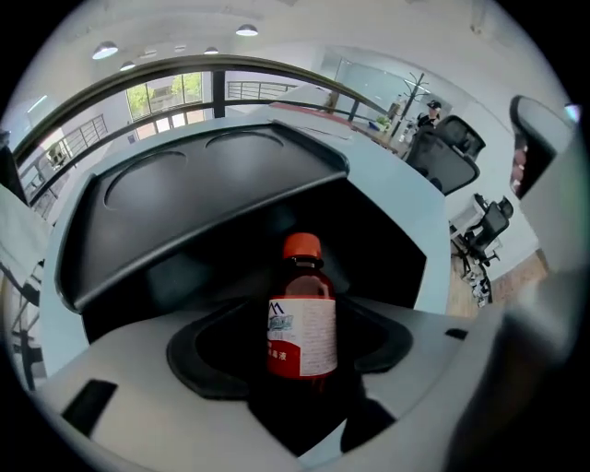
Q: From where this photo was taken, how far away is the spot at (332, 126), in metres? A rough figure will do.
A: roughly 0.39 metres
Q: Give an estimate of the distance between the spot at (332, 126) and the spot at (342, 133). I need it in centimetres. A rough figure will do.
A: roughly 4 centimetres
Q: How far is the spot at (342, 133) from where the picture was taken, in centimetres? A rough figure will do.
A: roughly 40 centimetres
